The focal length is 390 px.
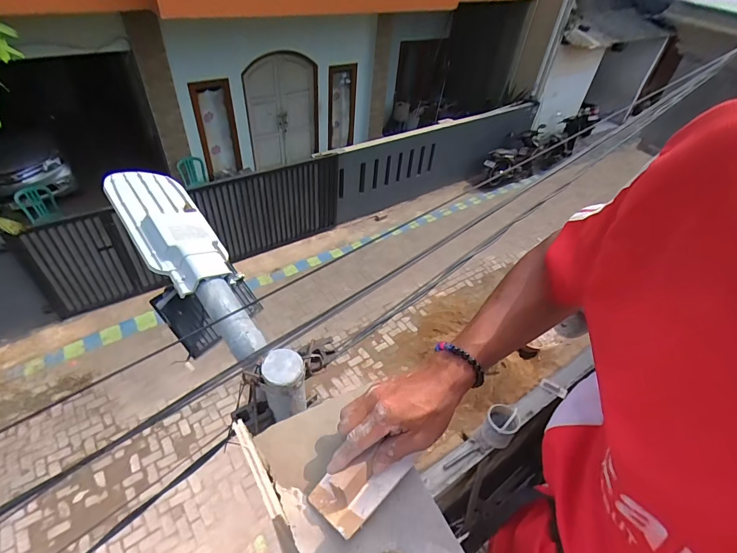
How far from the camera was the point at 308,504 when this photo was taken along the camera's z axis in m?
0.381

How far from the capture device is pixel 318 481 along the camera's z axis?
40.2cm

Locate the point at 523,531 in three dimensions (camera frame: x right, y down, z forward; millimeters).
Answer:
(157, 258, 393)

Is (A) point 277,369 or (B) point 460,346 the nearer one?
(B) point 460,346

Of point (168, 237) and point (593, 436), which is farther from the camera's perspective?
point (168, 237)

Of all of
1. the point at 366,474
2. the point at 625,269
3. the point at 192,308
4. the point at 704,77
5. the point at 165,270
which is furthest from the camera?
the point at 704,77

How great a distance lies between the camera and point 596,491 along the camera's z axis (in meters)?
0.332

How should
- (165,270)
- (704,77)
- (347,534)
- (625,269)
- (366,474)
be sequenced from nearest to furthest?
(625,269) < (347,534) < (366,474) < (165,270) < (704,77)

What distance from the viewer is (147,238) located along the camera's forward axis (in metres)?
0.704

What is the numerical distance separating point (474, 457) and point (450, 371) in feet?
6.563

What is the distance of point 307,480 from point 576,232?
1.229ft

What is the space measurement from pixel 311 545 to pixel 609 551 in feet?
0.822

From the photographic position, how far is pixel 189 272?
68.6cm

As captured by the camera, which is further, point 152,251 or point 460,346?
point 152,251

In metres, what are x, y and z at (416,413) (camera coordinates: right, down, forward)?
(0.045, 0.129, 0.366)

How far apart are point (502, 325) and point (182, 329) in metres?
0.645

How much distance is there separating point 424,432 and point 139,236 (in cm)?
62.0

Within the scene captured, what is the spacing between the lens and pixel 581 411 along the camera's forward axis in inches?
14.32

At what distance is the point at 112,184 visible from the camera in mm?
749

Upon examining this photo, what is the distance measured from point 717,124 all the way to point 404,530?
0.395 meters

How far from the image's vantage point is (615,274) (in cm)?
25.8

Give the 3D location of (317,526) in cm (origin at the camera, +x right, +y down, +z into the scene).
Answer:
(-4.9, 23.8, 37.0)

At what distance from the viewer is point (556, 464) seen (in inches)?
14.18
